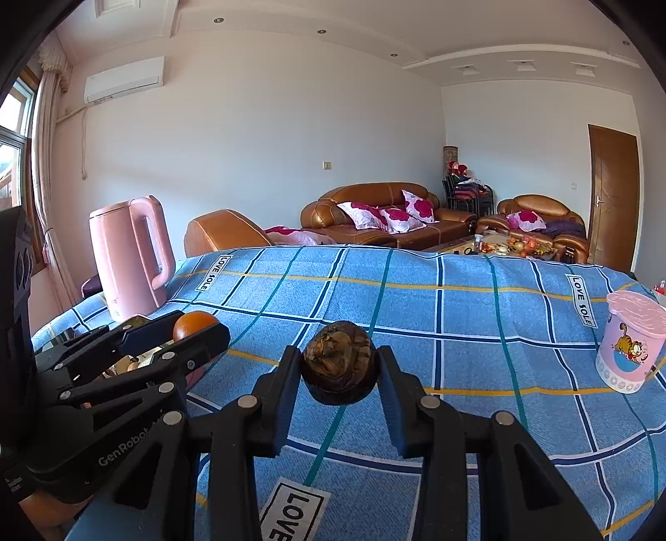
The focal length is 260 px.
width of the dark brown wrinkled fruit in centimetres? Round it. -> Around 4 centimeters, I'd say.
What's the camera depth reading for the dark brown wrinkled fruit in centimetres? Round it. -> Its depth is about 10 centimeters.
